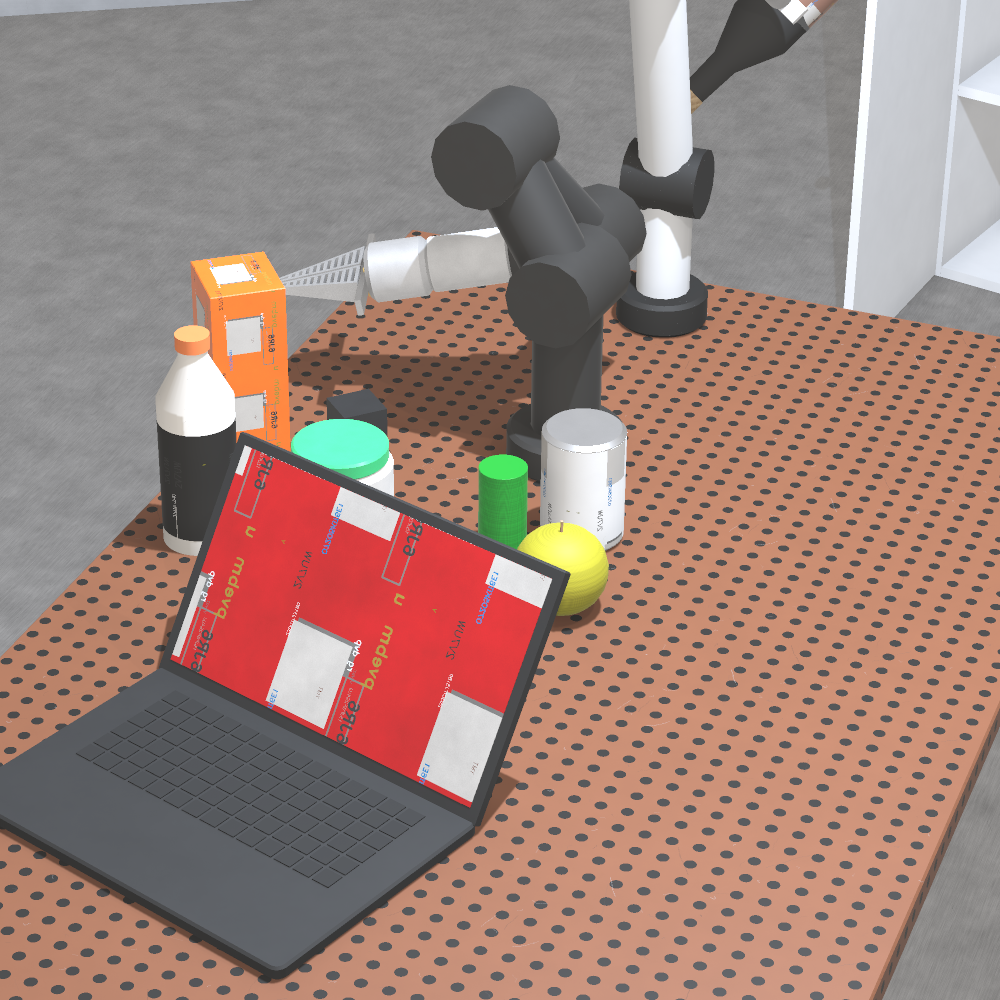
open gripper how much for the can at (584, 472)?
0.07 metres.
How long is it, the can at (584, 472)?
0.10 metres.
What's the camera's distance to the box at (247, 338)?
2.61 metres.
